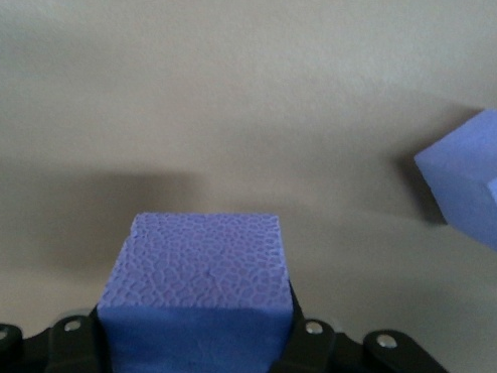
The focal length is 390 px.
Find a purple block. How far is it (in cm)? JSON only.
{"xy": [485, 170], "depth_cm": 20.4}
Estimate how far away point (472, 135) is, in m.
0.236
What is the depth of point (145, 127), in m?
0.226
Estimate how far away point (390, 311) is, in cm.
28.0
